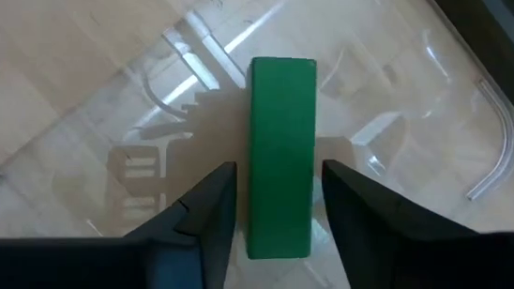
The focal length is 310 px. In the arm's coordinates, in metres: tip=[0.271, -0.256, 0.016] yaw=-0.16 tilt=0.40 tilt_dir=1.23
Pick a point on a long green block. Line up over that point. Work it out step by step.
Long green block: at (281, 140)
Going straight down, the gripper lands at: (278, 172)
Offset right in the picture: about 0.001 m
Offset up in the picture: about 0.012 m
Picture right, in the arm's axes = (cos(yaw), sin(yaw)) = (cos(-0.16), sin(-0.16)) = (0.987, -0.159)
Picture up, in the arm's axes = (-sin(yaw), cos(yaw)) = (0.159, 0.987)
Move = offset right * picture right + offset up * picture up = 0.001 * (0.987, -0.159) + 0.012 * (0.159, 0.987) = (0.003, 0.012) m
New position = tip + move = (0.271, -0.256) + (0.003, 0.012) = (0.274, -0.244) m
Length of the move = sqrt(0.003^2 + 0.012^2) = 0.012 m
Lined up before the move (within 0.02 m)? 0.012 < 0.02, so yes
